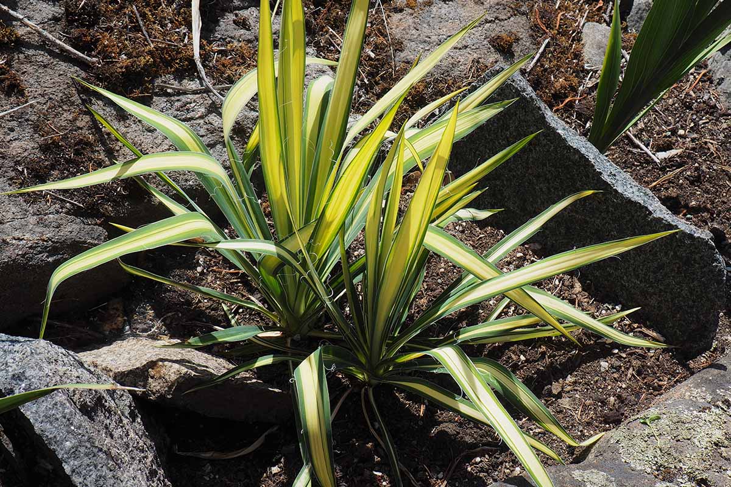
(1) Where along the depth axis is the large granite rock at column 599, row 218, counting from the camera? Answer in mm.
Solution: The depth is 1213 mm.
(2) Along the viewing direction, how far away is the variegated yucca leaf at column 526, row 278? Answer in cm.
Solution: It's 91.4 cm away.
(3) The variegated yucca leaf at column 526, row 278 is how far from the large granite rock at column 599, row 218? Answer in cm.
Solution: approx 36.0 cm
